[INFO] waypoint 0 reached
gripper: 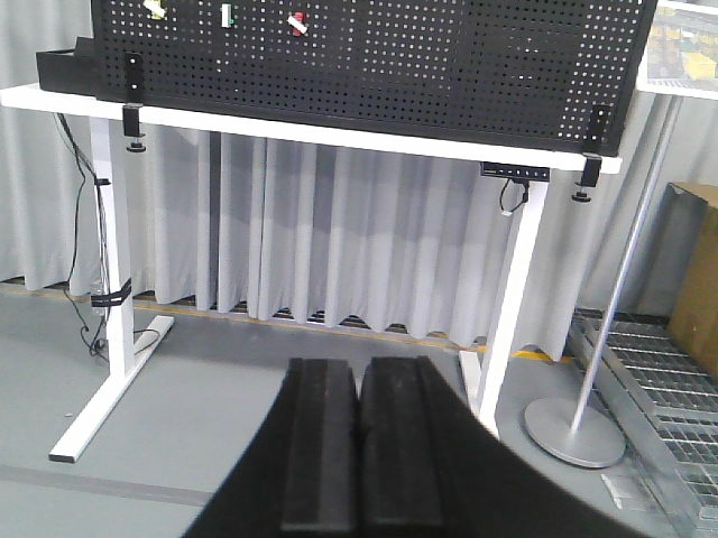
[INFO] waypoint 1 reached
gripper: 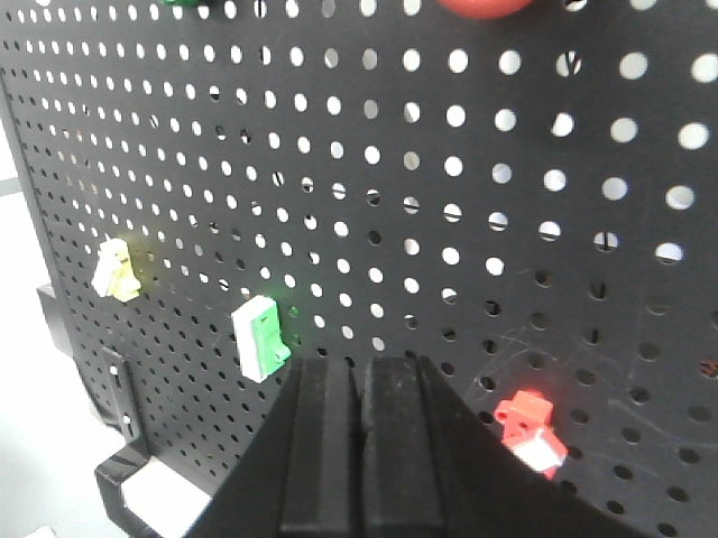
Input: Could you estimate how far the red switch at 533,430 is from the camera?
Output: about 19 cm
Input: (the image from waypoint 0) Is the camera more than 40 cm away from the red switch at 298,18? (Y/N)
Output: Y
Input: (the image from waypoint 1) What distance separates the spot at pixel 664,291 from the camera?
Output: about 16 cm
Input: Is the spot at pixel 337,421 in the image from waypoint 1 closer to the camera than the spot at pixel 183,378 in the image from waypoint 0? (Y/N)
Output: Y
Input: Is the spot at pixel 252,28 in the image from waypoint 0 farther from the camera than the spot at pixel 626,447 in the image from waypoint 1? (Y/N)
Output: Y
